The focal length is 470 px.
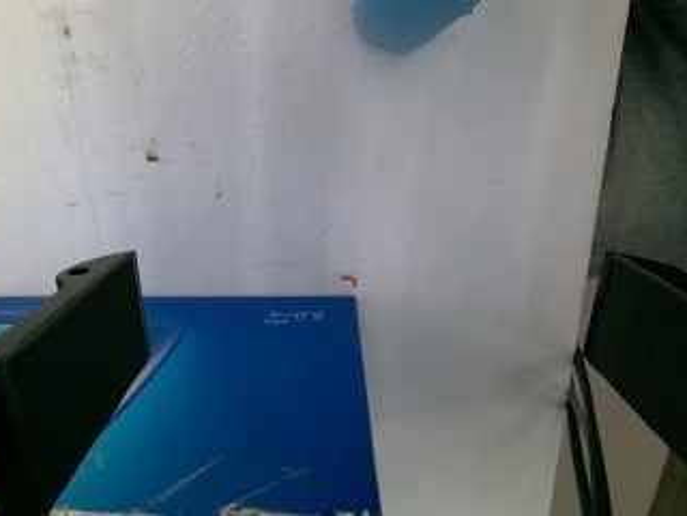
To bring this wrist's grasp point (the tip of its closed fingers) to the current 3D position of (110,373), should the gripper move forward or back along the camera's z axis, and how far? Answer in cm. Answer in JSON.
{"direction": "back", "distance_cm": 3.1}

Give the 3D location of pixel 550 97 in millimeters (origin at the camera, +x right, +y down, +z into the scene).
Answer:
(113, -88, 259)

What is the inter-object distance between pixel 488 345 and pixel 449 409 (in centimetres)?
5.3

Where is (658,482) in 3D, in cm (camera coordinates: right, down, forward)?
(87.0, 62.2, 131.7)

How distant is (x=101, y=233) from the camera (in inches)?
10.75

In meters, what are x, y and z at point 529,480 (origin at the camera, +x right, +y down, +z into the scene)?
(0.134, 0.161, 0.341)

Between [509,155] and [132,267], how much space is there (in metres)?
0.23

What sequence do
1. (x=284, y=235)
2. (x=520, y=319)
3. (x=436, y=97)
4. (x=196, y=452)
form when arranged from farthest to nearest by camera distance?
(x=520, y=319), (x=284, y=235), (x=436, y=97), (x=196, y=452)

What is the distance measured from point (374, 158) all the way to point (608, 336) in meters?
0.19

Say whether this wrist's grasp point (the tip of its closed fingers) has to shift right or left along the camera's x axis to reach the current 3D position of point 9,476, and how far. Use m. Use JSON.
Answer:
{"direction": "left", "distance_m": 0.050}

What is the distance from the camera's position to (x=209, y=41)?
24.3 cm

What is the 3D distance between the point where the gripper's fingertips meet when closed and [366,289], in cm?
17.7

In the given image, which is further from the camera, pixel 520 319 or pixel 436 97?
pixel 520 319

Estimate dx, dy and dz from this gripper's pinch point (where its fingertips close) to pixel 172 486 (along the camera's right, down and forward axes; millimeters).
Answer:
(-59, 65, 32)

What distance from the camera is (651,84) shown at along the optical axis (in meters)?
0.34

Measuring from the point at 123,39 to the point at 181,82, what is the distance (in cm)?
3.6

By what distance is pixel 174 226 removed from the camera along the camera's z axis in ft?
0.90

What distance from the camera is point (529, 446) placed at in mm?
331

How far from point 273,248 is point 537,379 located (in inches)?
7.68

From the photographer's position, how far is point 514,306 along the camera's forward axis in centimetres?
29.7

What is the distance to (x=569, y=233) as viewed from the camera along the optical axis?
0.28m

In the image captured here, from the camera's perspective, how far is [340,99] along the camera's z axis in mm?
255

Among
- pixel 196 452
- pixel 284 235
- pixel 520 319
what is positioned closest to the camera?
pixel 196 452

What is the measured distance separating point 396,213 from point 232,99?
11.2 cm

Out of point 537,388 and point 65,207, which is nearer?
point 65,207

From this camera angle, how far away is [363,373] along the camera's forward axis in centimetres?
21.0
